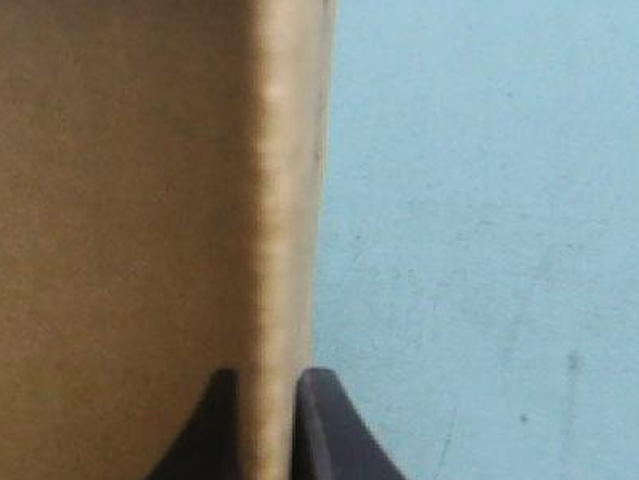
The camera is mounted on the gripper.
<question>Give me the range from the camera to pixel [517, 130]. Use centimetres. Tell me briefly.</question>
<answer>Seen from the camera, pixel [517, 130] lies at a depth of 43.6 cm.</answer>
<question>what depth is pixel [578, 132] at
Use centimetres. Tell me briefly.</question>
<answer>Pixel [578, 132] appears at a camera distance of 43.9 cm.</answer>
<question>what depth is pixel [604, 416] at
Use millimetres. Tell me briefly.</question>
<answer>Relative to the camera, pixel [604, 416] sits at a depth of 391 mm.</answer>
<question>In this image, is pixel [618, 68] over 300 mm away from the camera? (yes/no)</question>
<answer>Yes</answer>
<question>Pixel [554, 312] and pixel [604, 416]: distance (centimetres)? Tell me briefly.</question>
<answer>The 3D distance between pixel [554, 312] and pixel [604, 416] comes to 5.3 cm.</answer>
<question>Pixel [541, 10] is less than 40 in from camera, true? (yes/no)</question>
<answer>Yes</answer>
